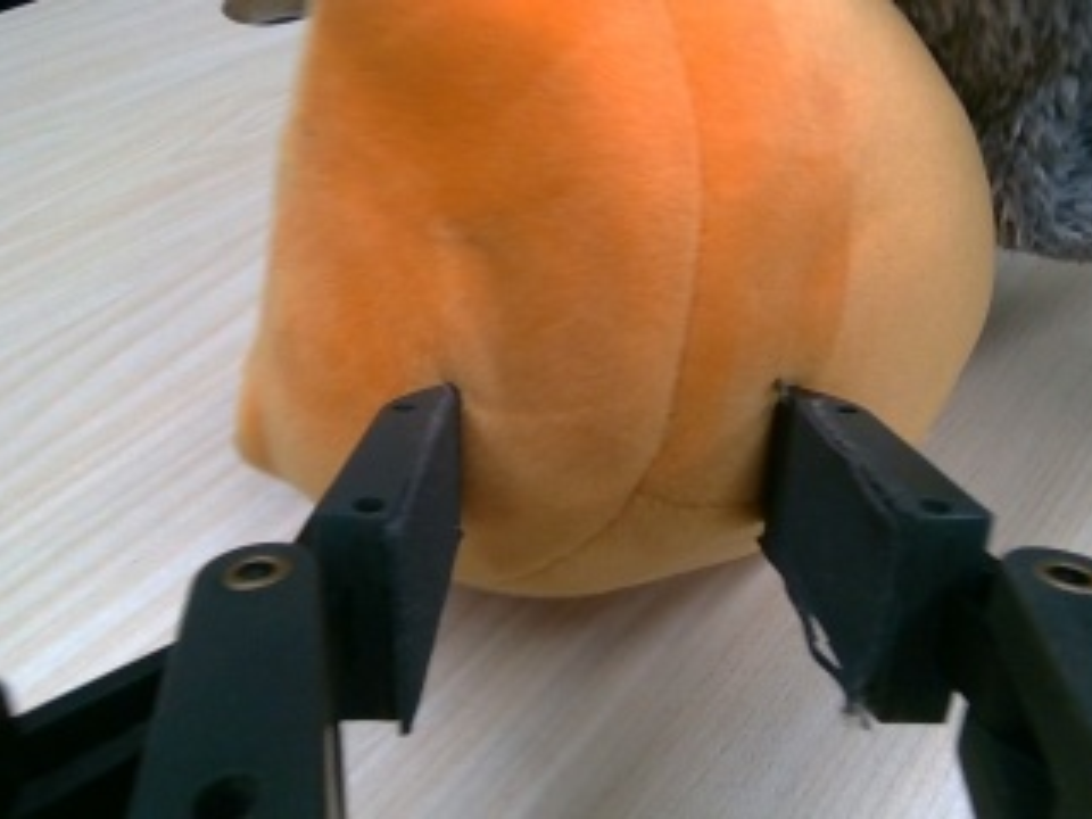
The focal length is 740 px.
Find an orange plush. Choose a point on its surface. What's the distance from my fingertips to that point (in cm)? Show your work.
Where the fingertips would meet: pixel (619, 459), depth ≈ 11.4 cm
Orange plush: pixel (633, 213), depth ≈ 10.8 cm
Ahead = object depth - fingertip depth = 10.8 - 11.4 = -0.6 cm
Right of the fingertips ≈ 0.1 cm
Down from the fingertips ≈ -3.6 cm
Straight-line distance = sqrt(ahead^2 + right^2 + down^2) = sqrt((-0.6)^2 + 0.1^2 + (-3.6)^2) = 3.7 cm
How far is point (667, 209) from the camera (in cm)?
10.7
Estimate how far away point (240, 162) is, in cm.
26.2
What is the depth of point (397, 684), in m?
0.077
